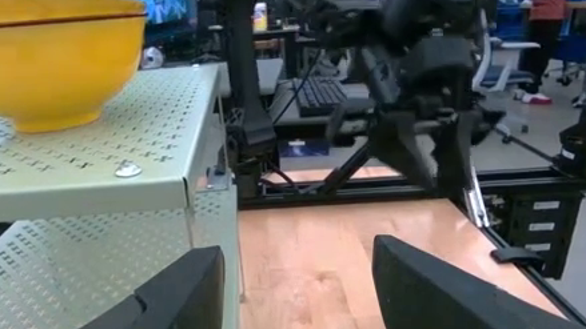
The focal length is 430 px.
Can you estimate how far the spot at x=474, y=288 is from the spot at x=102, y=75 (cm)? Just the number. 20.1
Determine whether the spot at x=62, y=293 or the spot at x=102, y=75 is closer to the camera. spot at x=102, y=75
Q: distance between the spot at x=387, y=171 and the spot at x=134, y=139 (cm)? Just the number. 78.4
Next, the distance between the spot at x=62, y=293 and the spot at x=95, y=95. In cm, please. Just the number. 17.8
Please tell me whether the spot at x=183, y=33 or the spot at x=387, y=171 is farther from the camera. spot at x=183, y=33
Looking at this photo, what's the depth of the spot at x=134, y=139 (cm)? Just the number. 19.4
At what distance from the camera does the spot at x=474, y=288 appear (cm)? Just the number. 7.6
